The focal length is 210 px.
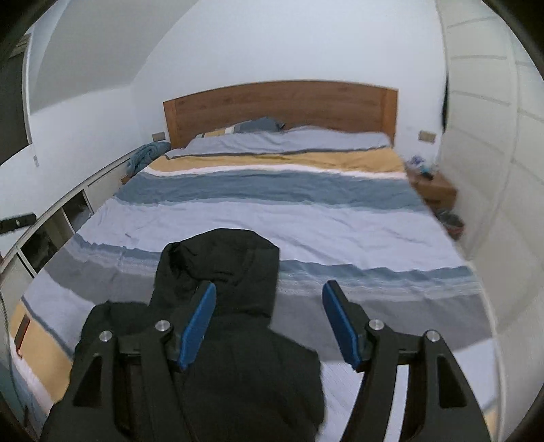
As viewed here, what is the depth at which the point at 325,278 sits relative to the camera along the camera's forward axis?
19.32 inches

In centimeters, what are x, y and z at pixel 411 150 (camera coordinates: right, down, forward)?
(110.6, -62.1, 126.4)

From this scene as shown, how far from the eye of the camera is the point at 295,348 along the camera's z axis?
12.95 inches

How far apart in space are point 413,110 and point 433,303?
142.4cm

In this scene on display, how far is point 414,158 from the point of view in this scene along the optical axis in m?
1.256

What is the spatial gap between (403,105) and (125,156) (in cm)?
241.5

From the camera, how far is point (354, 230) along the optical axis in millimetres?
633

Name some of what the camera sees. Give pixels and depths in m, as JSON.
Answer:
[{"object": "wooden nightstand", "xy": [435, 187], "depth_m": 1.039}, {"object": "jacket", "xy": [220, 271], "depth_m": 0.453}]

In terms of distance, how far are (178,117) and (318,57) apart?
4.004ft

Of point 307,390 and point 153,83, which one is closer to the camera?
point 307,390

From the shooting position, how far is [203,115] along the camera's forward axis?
1.443 m

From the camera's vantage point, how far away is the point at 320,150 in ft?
3.666

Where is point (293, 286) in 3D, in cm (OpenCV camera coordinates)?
(5.8, 13.5, 48.5)

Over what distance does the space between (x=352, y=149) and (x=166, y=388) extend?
126.2 cm

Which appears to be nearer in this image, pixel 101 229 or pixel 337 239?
pixel 337 239

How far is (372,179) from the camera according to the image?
0.940 m

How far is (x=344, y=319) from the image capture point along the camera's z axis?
0.265 feet

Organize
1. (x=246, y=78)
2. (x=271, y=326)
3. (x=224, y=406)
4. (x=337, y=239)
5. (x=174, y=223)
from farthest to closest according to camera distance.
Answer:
(x=246, y=78) > (x=174, y=223) > (x=337, y=239) > (x=271, y=326) > (x=224, y=406)
